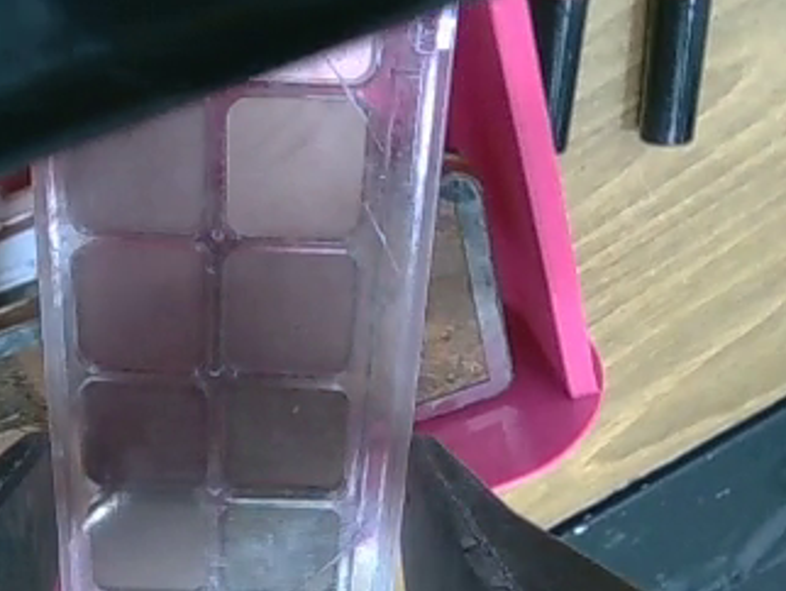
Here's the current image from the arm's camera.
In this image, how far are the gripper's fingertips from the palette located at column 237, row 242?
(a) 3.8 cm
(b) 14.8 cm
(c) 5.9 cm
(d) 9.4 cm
(a)
